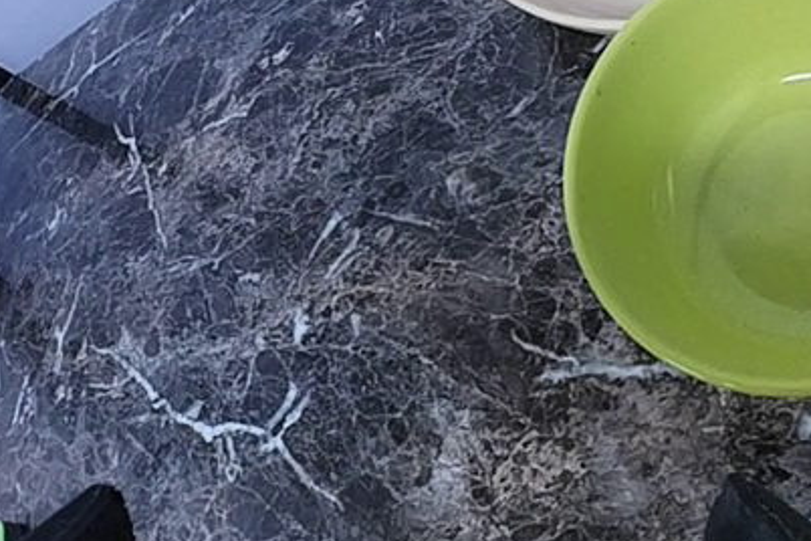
### Splitting the photo down the middle, which half would be safe to throw away if the lime-green bowl near 805,142 is needed, right or left?
Left

### Facing the same way as the lens, would the lime-green bowl near 805,142 be off to your right or left?
Right

